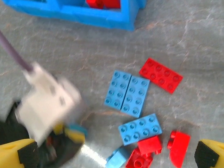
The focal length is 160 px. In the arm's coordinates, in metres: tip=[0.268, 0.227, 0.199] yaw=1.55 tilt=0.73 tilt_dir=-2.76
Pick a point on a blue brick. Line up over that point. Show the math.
Blue brick: at (141, 129)
Where the gripper would land: (151, 129)
Gap right in the image ≈ -0.016 m
Gap up in the image ≈ 0.001 m
Image right, in the arm's axes = (cos(yaw), sin(yaw)) = (cos(1.55), sin(1.55)) = (0.021, 1.000)
Image up, in the arm's axes = (-sin(yaw), cos(yaw)) = (-1.000, 0.021)
Move = gap right × image right + gap up × image up = -0.016 × (0.021, 1.000) + 0.001 × (-1.000, 0.021) = (-0.001, -0.016) m
New position = tip + move = (0.268, 0.227) + (-0.001, -0.016) = (0.267, 0.211) m
Distance to move = √((-0.001)² + (-0.016)²) = 0.016 m
Lined up to begin with (within 0.02 m)? 0.016 < 0.02, so yes
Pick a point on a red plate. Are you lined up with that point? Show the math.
Red plate: at (161, 75)
Where the gripper would land: (151, 129)
Gap right in the image ≈ 0.020 m
Gap up in the image ≈ 0.085 m
Image right, in the arm's axes = (cos(yaw), sin(yaw)) = (cos(1.55), sin(1.55)) = (0.021, 1.000)
Image up, in the arm's axes = (-sin(yaw), cos(yaw)) = (-1.000, 0.021)
Move = gap right × image right + gap up × image up = 0.020 × (0.021, 1.000) + 0.085 × (-1.000, 0.021) = (-0.085, 0.022) m
New position = tip + move = (0.268, 0.227) + (-0.085, 0.022) = (0.183, 0.249) m
Distance to move = √((-0.085)² + 0.022²) = 0.088 m
Lined up (within 0.02 m)? 0.088 ≥ 0.02, so no
